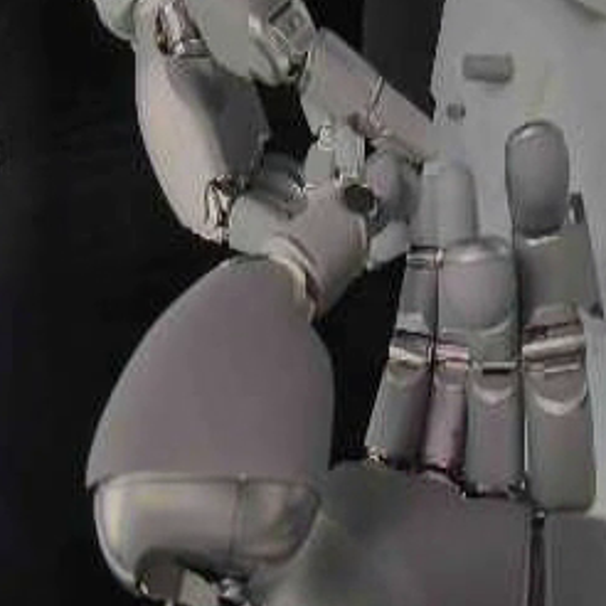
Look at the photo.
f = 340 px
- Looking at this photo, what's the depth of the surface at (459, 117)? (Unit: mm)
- 261 mm
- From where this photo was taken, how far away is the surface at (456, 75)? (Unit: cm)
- 25.7 cm
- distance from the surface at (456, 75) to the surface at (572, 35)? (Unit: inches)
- 5.4 in
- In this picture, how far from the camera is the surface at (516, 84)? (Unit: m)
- 0.184 m
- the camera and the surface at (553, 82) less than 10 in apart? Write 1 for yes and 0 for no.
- 1
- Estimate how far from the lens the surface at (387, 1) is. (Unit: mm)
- 432 mm
